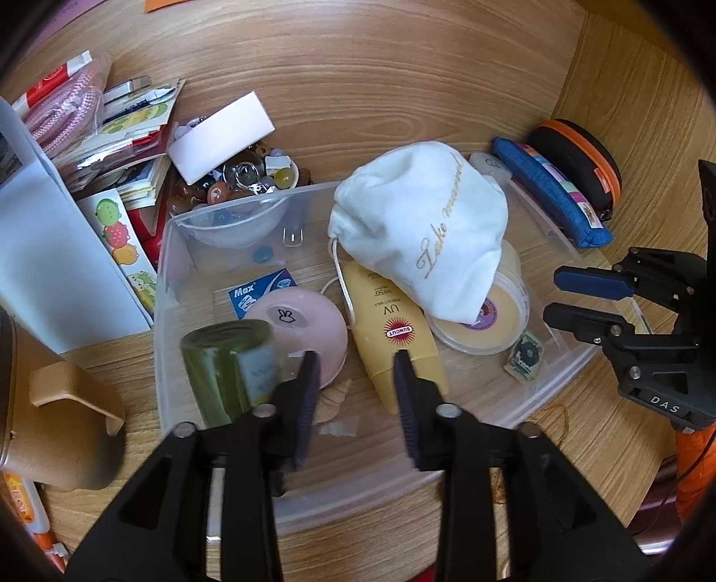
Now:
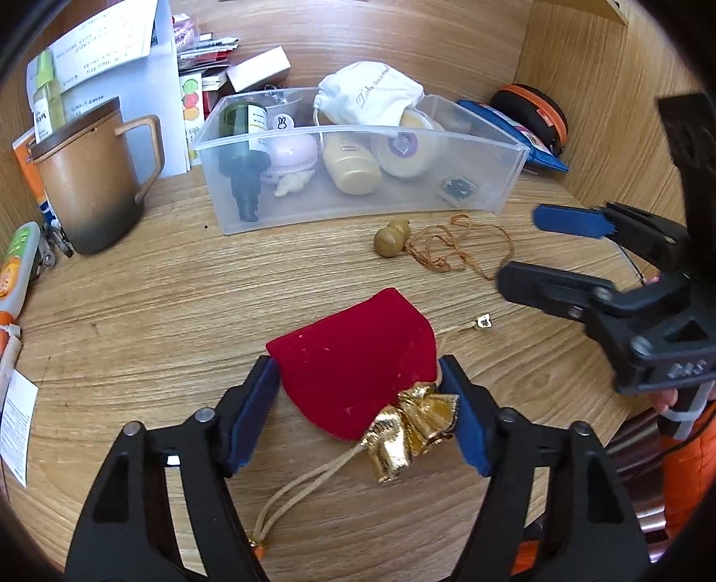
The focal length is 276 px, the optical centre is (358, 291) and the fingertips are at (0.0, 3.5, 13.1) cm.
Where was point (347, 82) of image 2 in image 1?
[396, 214]
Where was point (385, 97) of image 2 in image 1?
[465, 254]
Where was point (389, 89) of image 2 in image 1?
[470, 230]
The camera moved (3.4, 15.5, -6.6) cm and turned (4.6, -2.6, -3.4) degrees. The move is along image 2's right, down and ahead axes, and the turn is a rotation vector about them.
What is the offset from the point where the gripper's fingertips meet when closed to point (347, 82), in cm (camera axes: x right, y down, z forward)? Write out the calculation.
In image 1: (396, 214)
Lens distortion: too large to triangulate
Estimated depth ≈ 18.4 cm
Right of the camera ≈ -0.9 cm
Down from the camera ≈ -17.7 cm
Offset = (right, down, depth) − fingertips = (-0.9, -17.7, 18.4) − (0.0, 3.5, 13.1) = (-0.9, -21.2, 5.3) cm
Between the fingers? no
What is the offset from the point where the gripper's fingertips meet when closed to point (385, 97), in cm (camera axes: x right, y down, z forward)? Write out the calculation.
In image 1: (465, 254)
Lens distortion: too large to triangulate
Estimated depth ≈ 18.5 cm
Right of the camera ≈ 2.2 cm
Down from the camera ≈ -15.9 cm
Offset = (right, down, depth) − fingertips = (2.2, -15.9, 18.5) − (0.0, 3.5, 13.1) = (2.2, -19.4, 5.4) cm
Between the fingers? no
